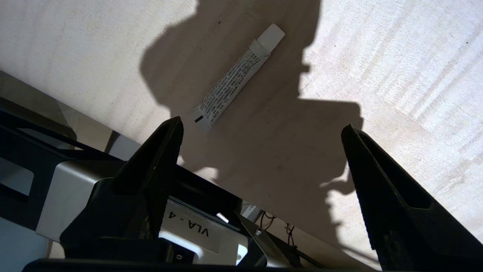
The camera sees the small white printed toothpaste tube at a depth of 5 in.
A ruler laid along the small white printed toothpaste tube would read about 3 in.
